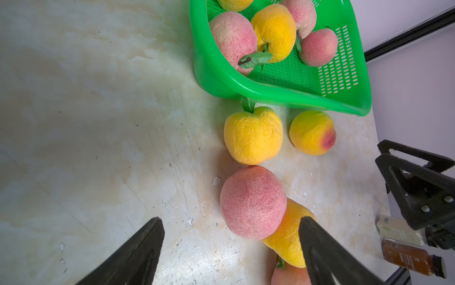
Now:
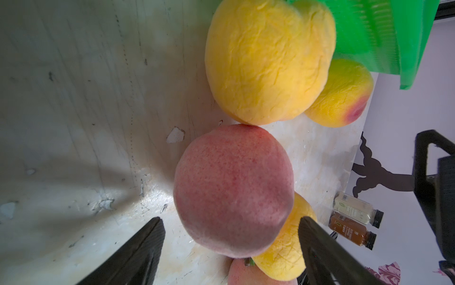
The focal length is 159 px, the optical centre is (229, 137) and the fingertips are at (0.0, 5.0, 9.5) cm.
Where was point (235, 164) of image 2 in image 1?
[246, 183]
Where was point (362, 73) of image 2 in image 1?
[320, 117]
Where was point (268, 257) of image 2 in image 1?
[284, 245]
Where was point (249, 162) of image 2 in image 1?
[252, 181]
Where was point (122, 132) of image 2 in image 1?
[193, 183]
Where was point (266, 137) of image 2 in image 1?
[260, 169]
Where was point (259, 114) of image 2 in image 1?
[253, 159]
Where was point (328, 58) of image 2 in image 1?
[276, 127]
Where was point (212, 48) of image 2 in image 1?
[226, 137]
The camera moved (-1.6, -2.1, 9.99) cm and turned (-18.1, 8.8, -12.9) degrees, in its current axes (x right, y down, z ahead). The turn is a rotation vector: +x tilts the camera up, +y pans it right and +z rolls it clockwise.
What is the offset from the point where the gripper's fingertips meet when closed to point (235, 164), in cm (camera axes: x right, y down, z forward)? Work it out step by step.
Match in image 1: (246, 183)
Lens distortion: small, but non-square pixels can throw off triangulation
Depth by eye ≈ 7.8 cm
Right of the camera = (x − centre x) × depth ÷ focal length = (235 − 229) × 7.8 ÷ 159 = 0.3 cm
Down from the camera = (y − centre y) × depth ÷ focal length = (164 − 137) × 7.8 ÷ 159 = 1.3 cm
From the fingertips = (right, down, depth) − fingertips = (0.3, 1.3, 7.8) − (0.0, 5.0, 9.5) = (0.3, -3.7, -1.7) cm
Between the fingers? no
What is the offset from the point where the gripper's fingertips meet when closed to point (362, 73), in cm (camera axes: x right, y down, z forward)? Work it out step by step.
Match in image 1: (320, 117)
Lens distortion: small
Corrected for the turn = (320, 117) rotated by (18.1, -8.8, 12.9) degrees = (303, 85)
Disparity in x = 303 − 362 = -59 px
Pixels from centre = 303 − 229 = 74 px
Depth = (focal length × move right − pixels from centre × move ahead) ÷ disparity = (159 × (-1.6) − 74 × 9.99) ÷ (-59) = (-254.4 − 739.26) ÷ (-59) = -993.66 ÷ (-59) = 16.8 cm
Right of the camera ≈ 14.1 cm
Down from the camera ≈ -6.3 cm
From the fingertips = (right, down, depth) − fingertips = (14.1, -6.3, 16.8) − (0.0, 5.0, 9.5) = (14.1, -11.3, 7.3) cm
Between the fingers? no
